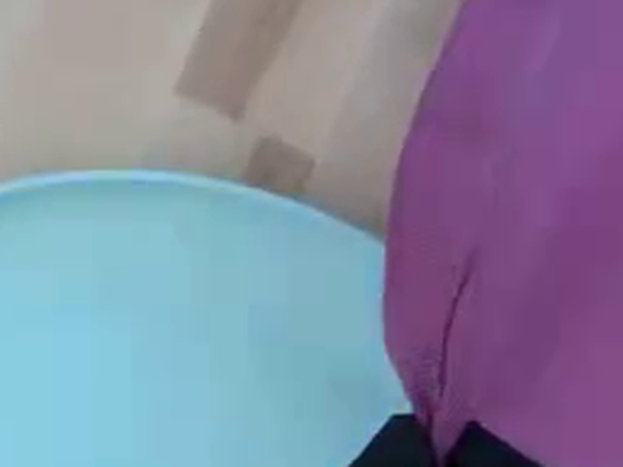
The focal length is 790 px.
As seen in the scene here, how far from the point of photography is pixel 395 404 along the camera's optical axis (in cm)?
20.3

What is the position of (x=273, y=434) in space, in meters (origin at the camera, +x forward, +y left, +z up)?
(0.209, 0.010, -0.054)

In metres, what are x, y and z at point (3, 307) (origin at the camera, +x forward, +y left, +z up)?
(0.219, 0.083, -0.021)

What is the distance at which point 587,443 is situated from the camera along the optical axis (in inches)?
7.28

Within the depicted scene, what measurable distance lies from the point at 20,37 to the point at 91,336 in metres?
0.085

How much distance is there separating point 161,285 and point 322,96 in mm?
66

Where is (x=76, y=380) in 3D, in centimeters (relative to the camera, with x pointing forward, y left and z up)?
(21.8, 6.4, -4.1)

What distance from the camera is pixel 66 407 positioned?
0.218 metres

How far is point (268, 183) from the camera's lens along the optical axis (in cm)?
21.9

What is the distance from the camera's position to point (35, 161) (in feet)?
0.752

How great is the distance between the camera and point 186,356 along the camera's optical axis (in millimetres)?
213

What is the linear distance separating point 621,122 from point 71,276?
14.5 centimetres

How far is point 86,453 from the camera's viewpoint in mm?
217

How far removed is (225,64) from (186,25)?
0.59 inches

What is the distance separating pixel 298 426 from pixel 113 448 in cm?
5.2

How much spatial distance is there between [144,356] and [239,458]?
3.8 cm

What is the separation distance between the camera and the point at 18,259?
21.7 centimetres

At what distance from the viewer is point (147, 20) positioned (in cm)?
22.5
